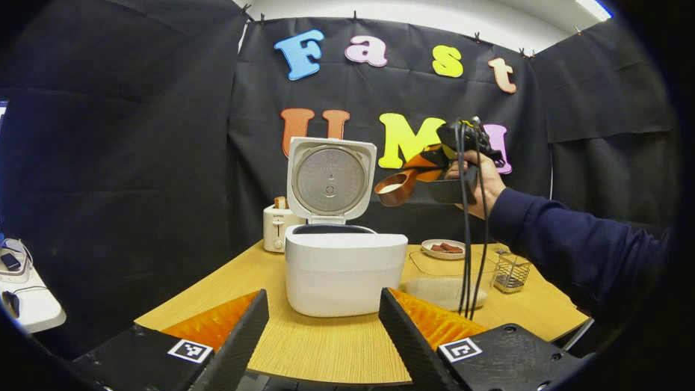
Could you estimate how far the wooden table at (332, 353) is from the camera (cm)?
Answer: 27.8
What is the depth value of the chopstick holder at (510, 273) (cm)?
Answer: 49.1
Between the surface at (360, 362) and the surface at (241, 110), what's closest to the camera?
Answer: surface at (360, 362)
